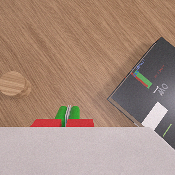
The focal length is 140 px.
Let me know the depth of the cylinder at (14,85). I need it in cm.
21.0 centimeters.
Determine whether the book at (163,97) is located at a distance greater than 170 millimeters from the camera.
Yes.
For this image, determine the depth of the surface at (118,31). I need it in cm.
29.9 centimeters.
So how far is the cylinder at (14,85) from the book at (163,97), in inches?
9.9 inches.
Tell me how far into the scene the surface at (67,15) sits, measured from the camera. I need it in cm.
29.1 centimeters.
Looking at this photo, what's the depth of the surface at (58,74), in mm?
263 millimeters.
